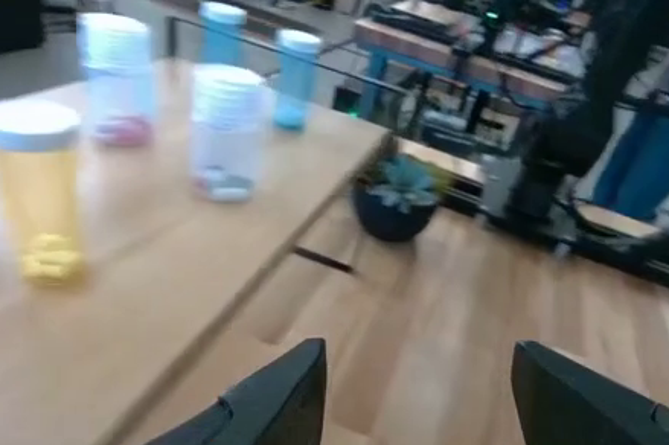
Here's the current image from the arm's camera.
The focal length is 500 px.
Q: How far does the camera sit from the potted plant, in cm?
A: approx. 48.9cm
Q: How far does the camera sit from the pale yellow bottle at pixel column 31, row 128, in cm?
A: approx. 15.2cm
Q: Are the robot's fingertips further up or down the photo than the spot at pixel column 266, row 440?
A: up
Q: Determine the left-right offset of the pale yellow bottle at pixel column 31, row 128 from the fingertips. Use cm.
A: left 12.1cm
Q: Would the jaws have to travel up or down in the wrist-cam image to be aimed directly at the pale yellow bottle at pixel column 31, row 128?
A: up
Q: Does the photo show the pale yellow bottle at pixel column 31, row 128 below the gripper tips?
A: no
